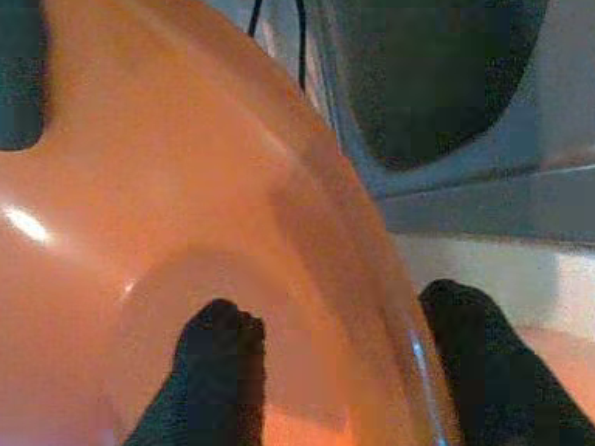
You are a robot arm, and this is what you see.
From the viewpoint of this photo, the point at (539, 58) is 6.7 inches away.
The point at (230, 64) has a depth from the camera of 3.5 inches.
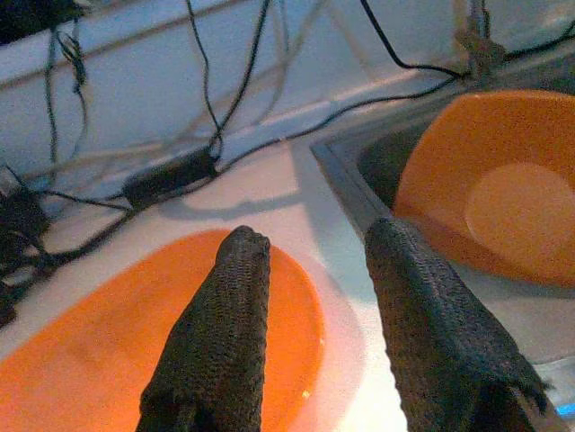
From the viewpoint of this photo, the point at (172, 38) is 18.2 inches away.
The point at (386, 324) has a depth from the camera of 3.3 inches.
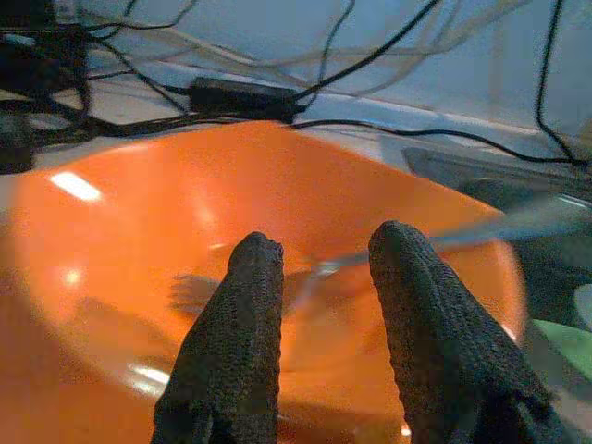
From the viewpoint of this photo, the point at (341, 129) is 18.9 inches away.
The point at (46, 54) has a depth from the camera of 15.2 inches.
